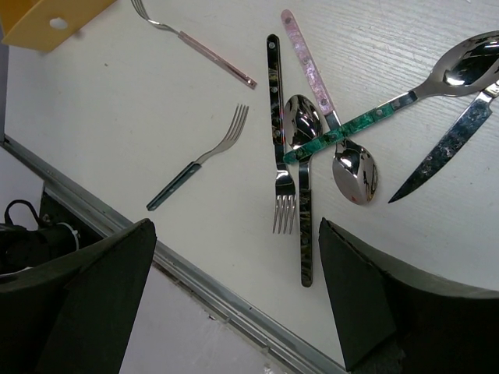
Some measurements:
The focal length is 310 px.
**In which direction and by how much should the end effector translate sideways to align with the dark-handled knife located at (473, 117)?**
Roughly 19.7 cm right for the dark-handled knife.

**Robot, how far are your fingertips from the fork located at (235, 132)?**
23.4 cm from the fingertips.

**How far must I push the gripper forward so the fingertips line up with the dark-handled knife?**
That'd be 13.3 cm.

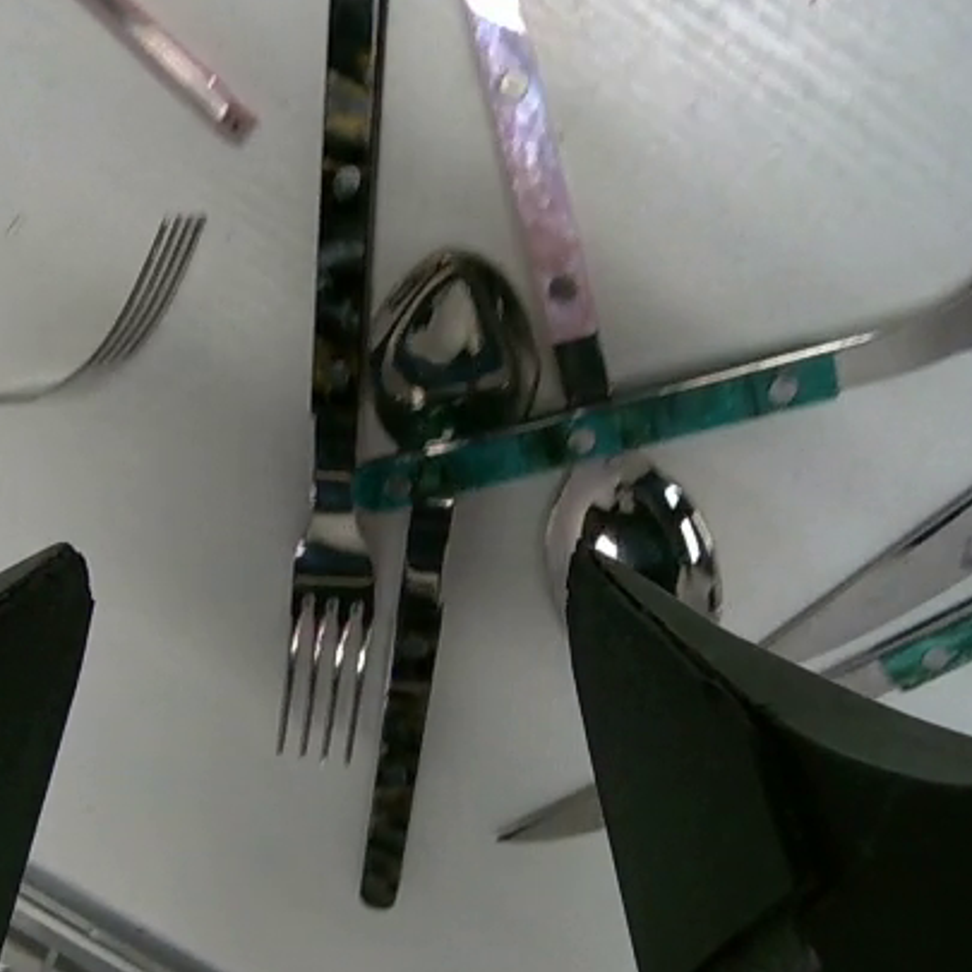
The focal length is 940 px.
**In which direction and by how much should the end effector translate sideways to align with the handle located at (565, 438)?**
Roughly 5.3 cm right for the handle located at (565, 438).

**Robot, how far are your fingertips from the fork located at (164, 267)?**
12.1 cm from the fingertips.

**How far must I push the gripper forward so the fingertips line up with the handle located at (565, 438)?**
That'd be 6.5 cm.

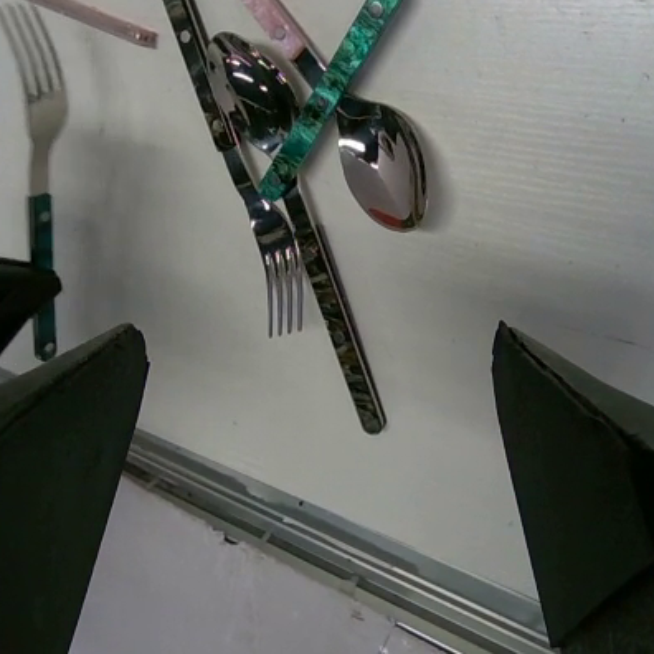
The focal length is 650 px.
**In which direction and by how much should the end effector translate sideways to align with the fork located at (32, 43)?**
Roughly 18.1 cm left for the fork located at (32, 43).

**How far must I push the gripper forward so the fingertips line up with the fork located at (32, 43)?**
That'd be 26.0 cm.

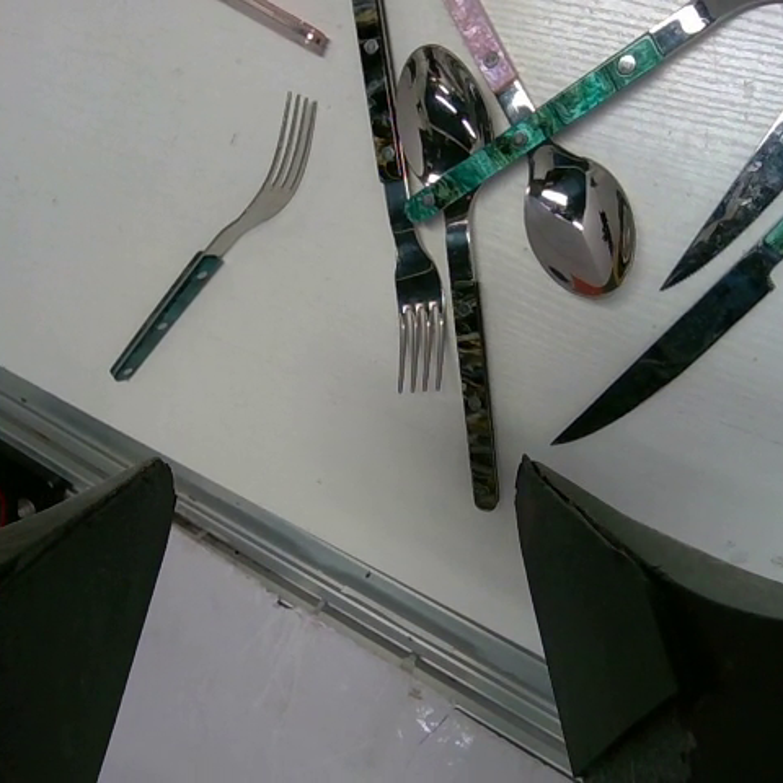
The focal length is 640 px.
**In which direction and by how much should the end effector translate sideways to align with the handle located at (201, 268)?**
Roughly 9.0 cm left for the handle located at (201, 268).

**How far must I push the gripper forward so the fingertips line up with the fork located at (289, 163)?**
That'd be 21.6 cm.

